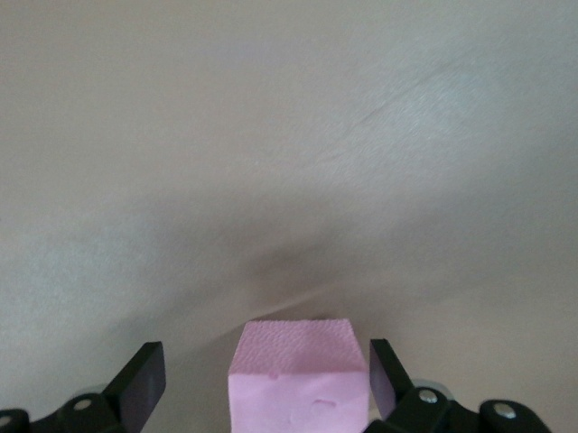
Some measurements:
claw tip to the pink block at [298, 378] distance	0.9 in
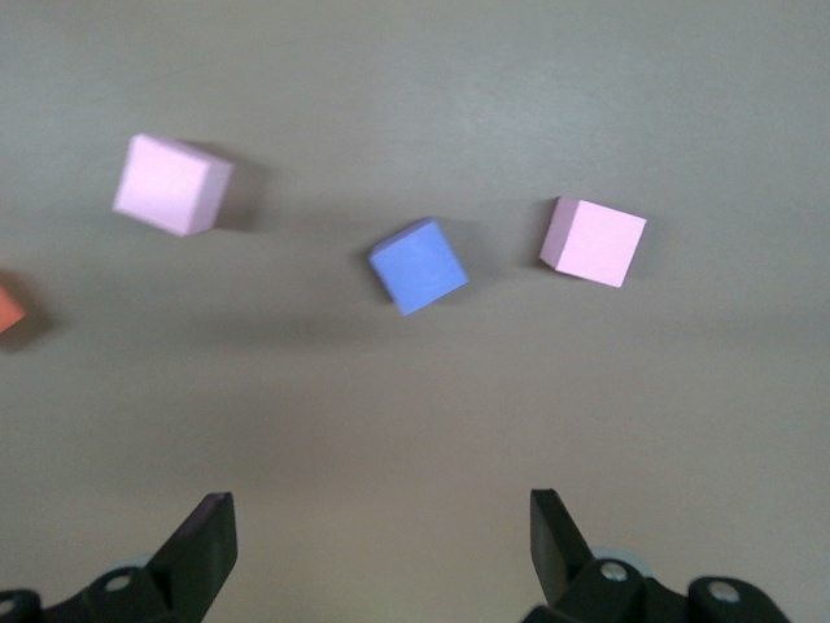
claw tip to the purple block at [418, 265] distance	10.6 in
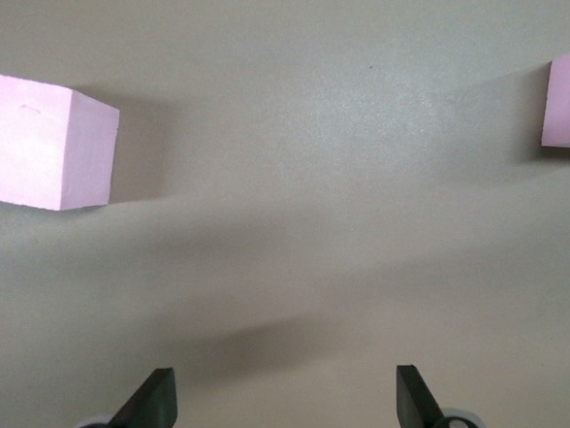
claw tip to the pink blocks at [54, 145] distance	6.4 in
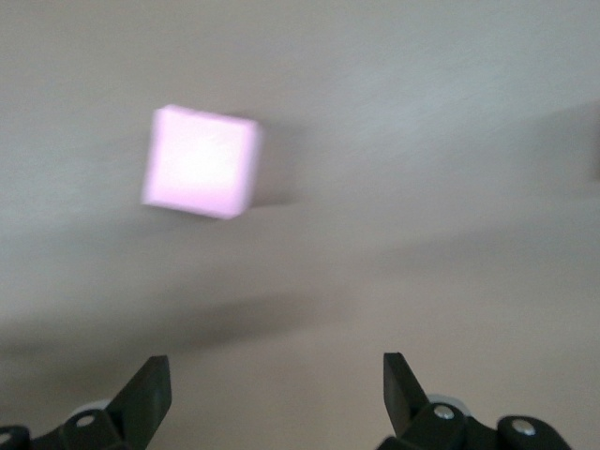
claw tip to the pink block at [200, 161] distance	5.4 in
